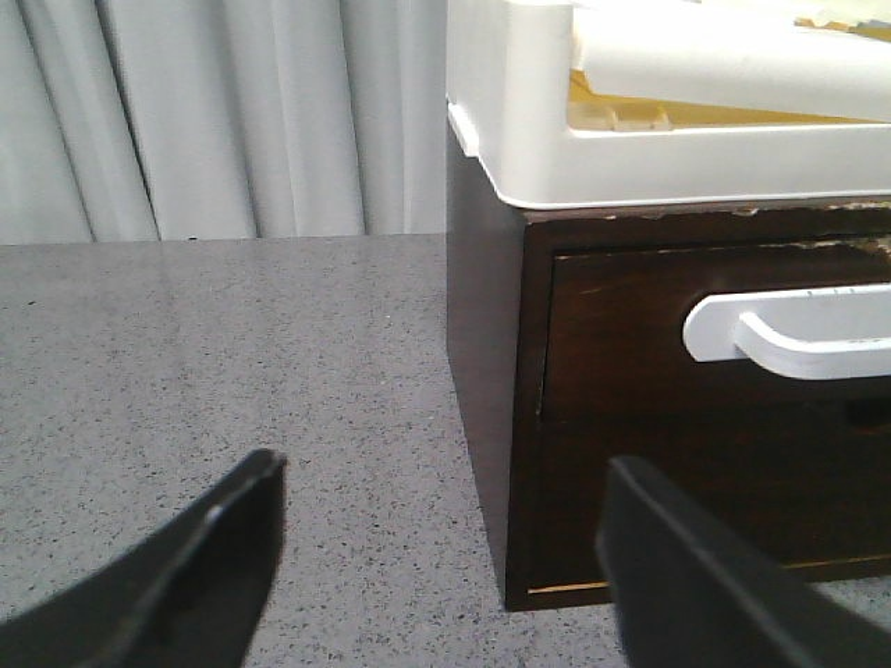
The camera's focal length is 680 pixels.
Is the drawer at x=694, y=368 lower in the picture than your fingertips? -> no
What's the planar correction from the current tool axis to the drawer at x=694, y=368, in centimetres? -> 10.6 cm to the right, 5.4 cm down
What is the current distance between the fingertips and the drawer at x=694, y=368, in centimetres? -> about 20.1 cm
